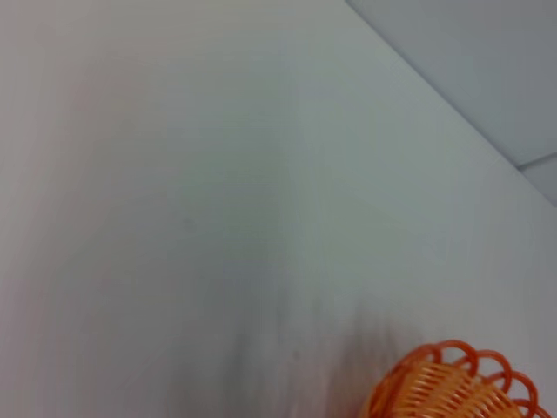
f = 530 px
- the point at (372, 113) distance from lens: 0.34 metres.
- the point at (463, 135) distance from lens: 0.46 metres.
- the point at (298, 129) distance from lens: 0.27 metres.
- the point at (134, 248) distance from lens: 0.18 metres.
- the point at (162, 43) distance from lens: 0.22 metres.
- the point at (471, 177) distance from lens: 0.44 metres.
